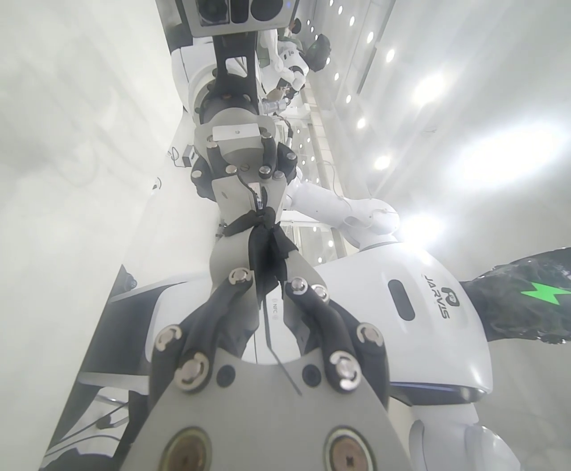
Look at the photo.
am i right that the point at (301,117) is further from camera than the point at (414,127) yes
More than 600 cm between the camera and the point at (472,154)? no
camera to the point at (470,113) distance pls 290 cm
